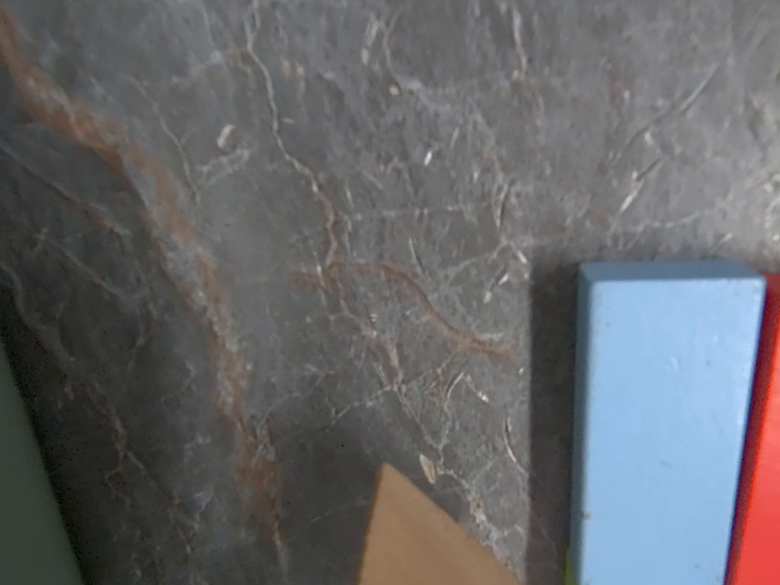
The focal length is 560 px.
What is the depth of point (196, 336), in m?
0.117
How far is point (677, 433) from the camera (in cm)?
10.2
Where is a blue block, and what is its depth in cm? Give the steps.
Pixel: (667, 320)
Opposite edges: (576, 424), (745, 429)
Apparent size = sqrt((745 - 576)^2 + (429 - 424)^2) = 169 px
Actual size ≈ 3.0 cm
Depth = focal length * actual size / apparent size = 560 * 3.0 / 169 = 9.9 cm
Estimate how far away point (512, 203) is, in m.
0.104
